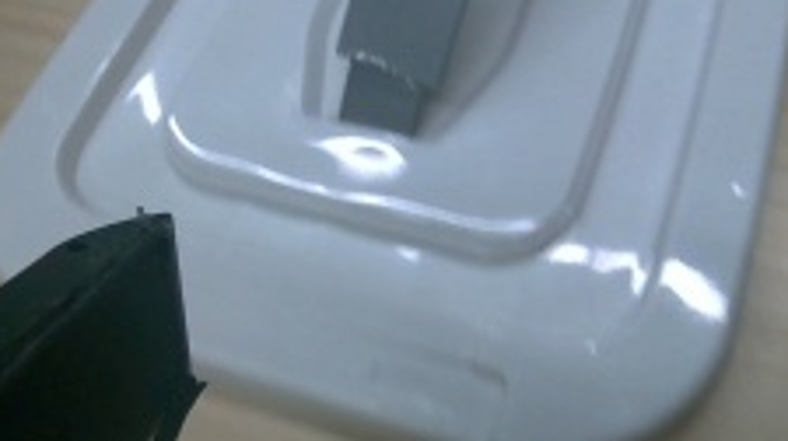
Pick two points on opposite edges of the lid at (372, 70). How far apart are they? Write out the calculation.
Physical size ≈ 17.0 cm
Opposite edges: (81, 17), (767, 143)
Size in the image = √((767 − 81)² + (143 − 17)²) = 697 px
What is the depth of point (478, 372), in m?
0.14
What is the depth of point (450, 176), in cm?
16.4
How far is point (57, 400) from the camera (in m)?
0.06
